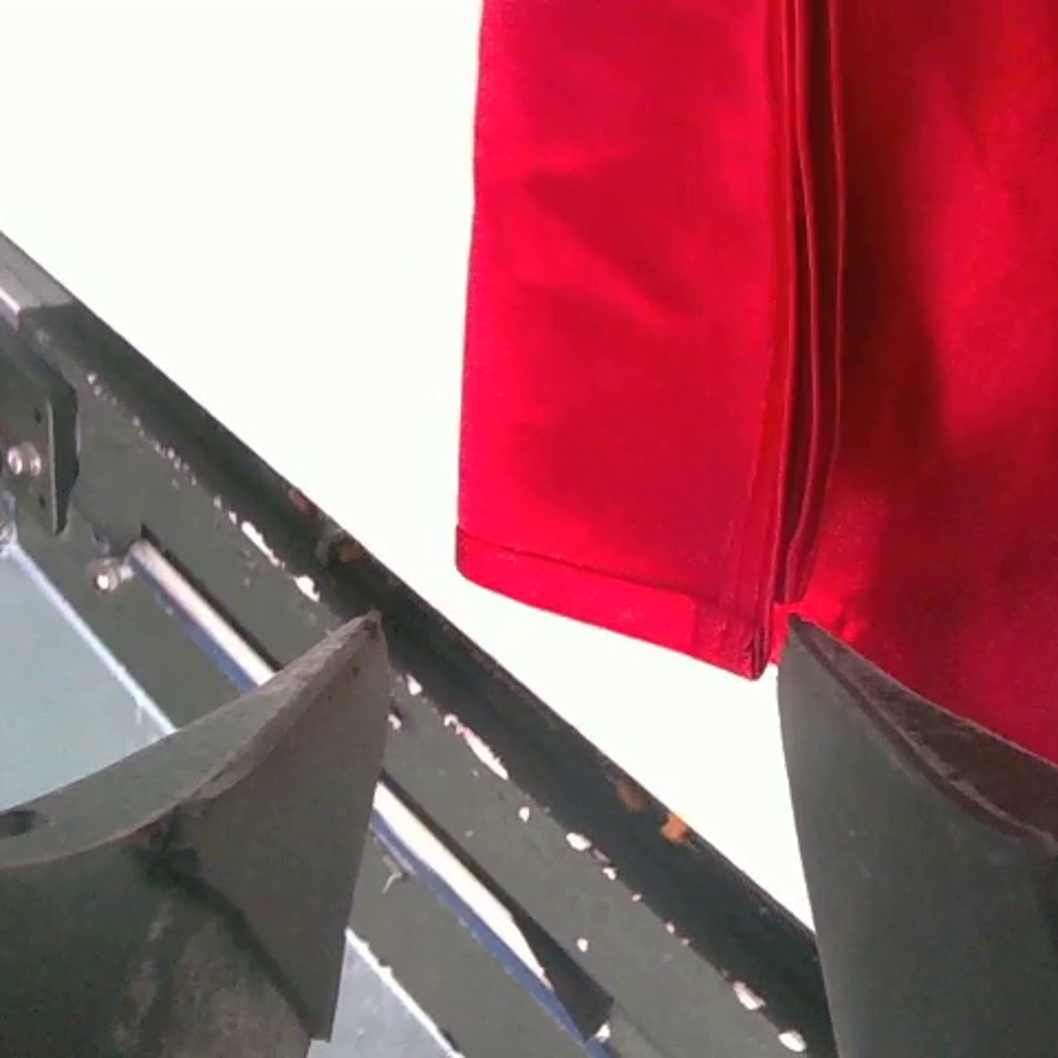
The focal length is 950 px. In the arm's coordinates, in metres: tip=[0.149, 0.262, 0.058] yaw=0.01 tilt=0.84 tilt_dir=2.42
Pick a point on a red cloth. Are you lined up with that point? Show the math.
Red cloth: at (990, 296)
Where the gripper would land if lowered vertically: (705, 568)
Gap right in the image ~ 0.042 m
Gap up in the image ~ 0.052 m
Image right, in the arm's axes = (cos(yaw), sin(yaw)) = (cos(0.01), sin(0.01)) = (1.000, 0.010)
Image up, in the arm's axes = (-sin(yaw), cos(yaw)) = (-0.010, 1.000)
Move = gap right * image right + gap up * image up = 0.042 * (1.000, 0.010) + 0.052 * (-0.010, 1.000) = (0.041, 0.052) m
Target = tip + move = (0.149, 0.262) + (0.041, 0.052) = (0.190, 0.314) m
Length of the move = sqrt(0.041**2 + 0.052**2) = 0.066 m
Lined up (within 0.02 m)? 0.066 >= 0.02, so no
